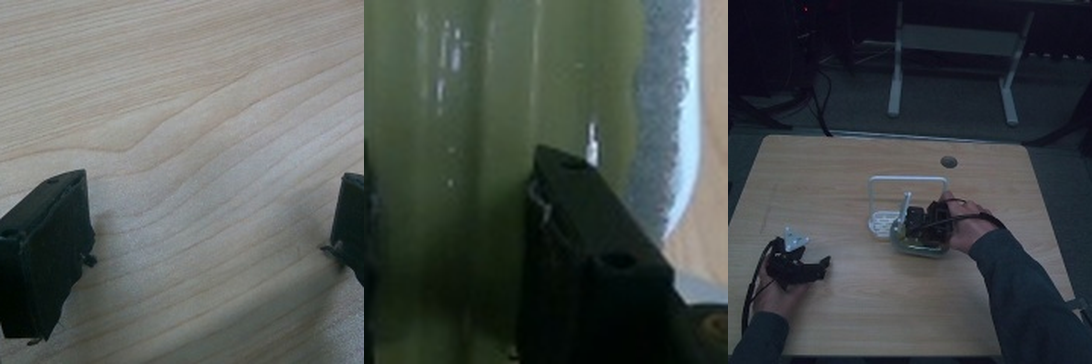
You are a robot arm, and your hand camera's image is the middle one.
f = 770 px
### Could you tell me how far apart the spot at (x=422, y=334) and the spot at (x=422, y=72) really are? I need it in centimeters.
~3.2 centimetres

### What is the distance between the camera and the spot at (x=422, y=72)? I need it in centimeters.
~8.8 centimetres

### From where this photo was taken, how far away is the spot at (x=567, y=132)? I need it in centimeters.
~10.3 centimetres

### How do the spot at (x=598, y=65) and the spot at (x=655, y=320) compare, which is closer to the camera?
the spot at (x=655, y=320)

### Please give distance of the spot at (x=655, y=320) from the spot at (x=517, y=305). I need it in centimeters.
~2.1 centimetres

### the depth at the spot at (x=517, y=305)? I need it in centimeters.
~9.6 centimetres

### Say the depth of the spot at (x=422, y=334). I need it in centimeters.
~9.4 centimetres

